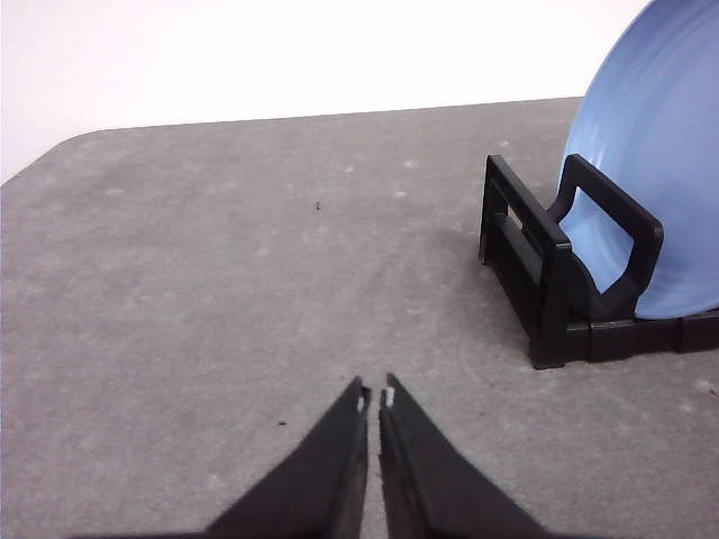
Work out which of point (646, 120) and point (511, 429) is closer to the camera.
Point (511, 429).
Work out which of point (99, 329) and point (606, 485) is closer to the camera.
Point (606, 485).
Work out which of point (649, 512) and the blue plate at (656, 190) is closer to the camera.
Point (649, 512).
What distance is point (403, 372) from the camera at (m)?
0.28 m.
distance from camera to point (283, 390) (m)?
0.28 m.
Give me the direct distance from the blue plate at (656, 190) to point (99, 329). In m, please.
0.36 m.
how far is point (283, 390) from point (511, 429) in real life
In m, please.
0.12 m.
